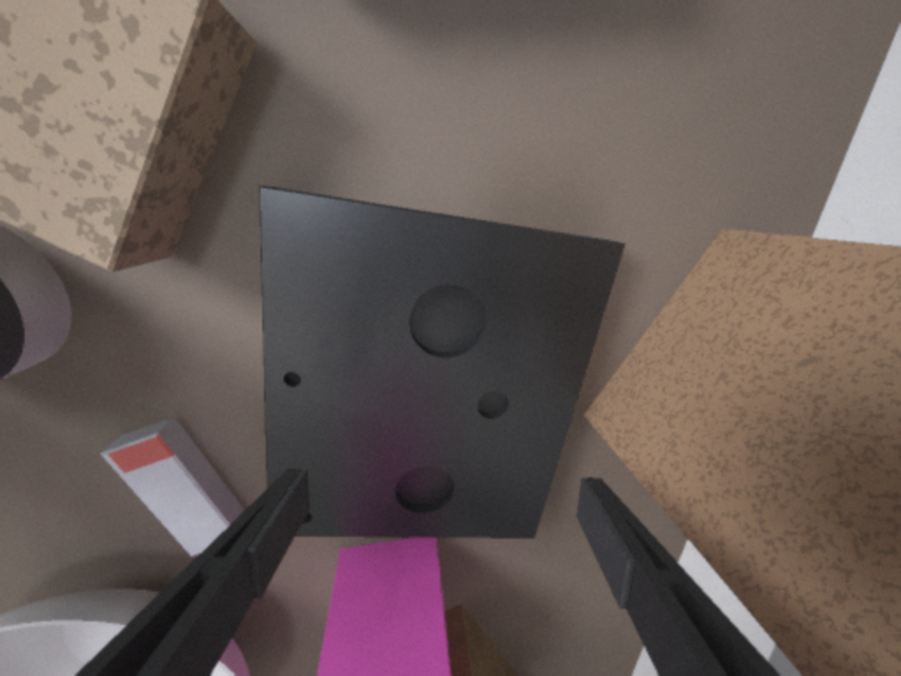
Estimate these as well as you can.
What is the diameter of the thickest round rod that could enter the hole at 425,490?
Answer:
23mm
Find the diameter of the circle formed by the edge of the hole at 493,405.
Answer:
11mm
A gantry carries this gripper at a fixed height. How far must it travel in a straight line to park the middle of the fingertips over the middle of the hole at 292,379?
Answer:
47mm
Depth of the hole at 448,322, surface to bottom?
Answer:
5mm
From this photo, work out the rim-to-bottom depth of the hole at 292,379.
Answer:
4mm
